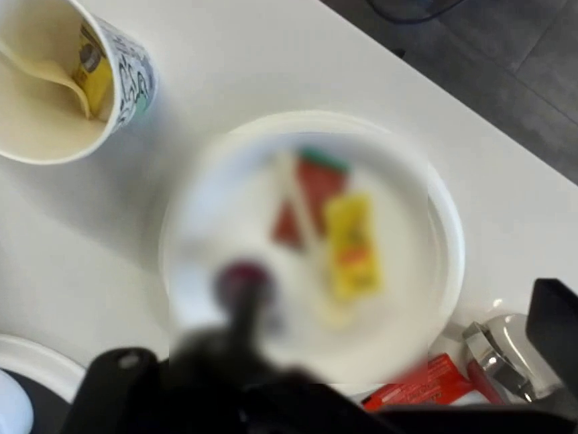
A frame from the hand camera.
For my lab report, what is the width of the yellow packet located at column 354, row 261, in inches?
1.4 in
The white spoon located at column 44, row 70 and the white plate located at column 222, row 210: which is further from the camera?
the white plate
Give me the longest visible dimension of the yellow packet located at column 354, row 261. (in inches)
3.2 in
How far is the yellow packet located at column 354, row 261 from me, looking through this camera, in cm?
37.8 cm
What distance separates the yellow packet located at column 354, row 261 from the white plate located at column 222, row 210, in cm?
10.7 cm
